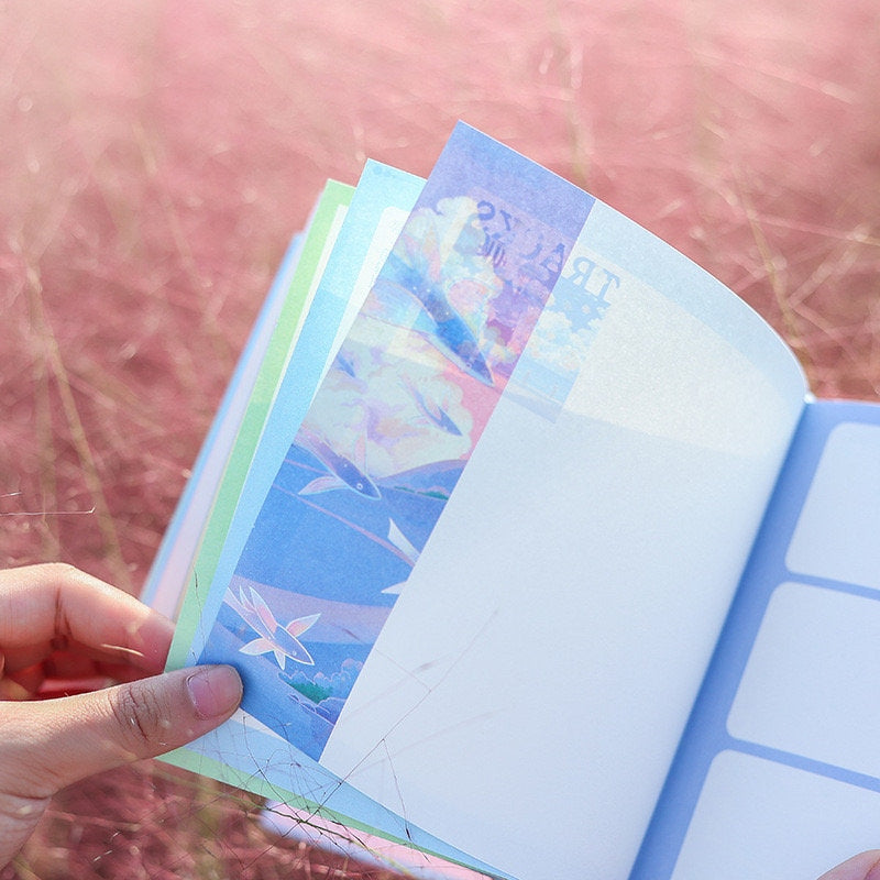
Length of the blue page seen at [348, 477]?
Answer:
169 mm
